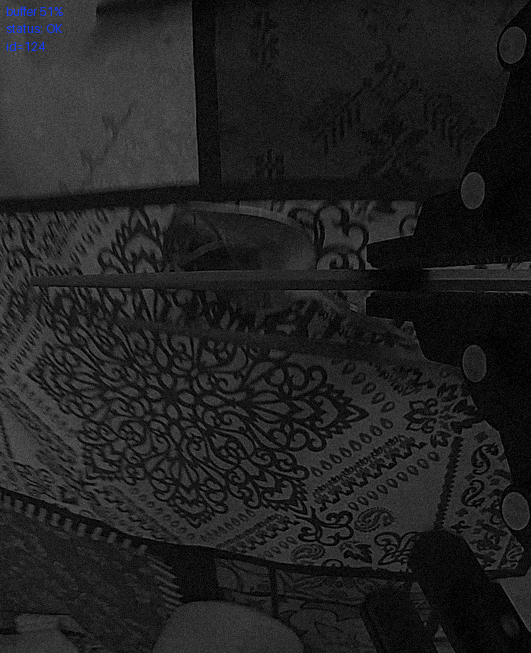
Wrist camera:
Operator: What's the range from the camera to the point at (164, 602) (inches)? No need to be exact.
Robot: 10
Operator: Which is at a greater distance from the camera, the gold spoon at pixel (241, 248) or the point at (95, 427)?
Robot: point at (95, 427)
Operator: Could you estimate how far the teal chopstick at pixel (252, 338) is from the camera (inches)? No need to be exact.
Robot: 6
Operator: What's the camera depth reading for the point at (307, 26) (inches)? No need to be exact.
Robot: 5
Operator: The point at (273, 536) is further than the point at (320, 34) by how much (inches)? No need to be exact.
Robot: 3
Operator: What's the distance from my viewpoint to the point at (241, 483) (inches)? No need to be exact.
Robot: 8
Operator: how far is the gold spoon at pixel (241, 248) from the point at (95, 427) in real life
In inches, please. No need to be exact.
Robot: 5
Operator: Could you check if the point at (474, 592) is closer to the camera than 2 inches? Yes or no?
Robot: No
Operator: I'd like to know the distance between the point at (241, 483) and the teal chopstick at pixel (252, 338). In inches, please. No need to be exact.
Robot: 3
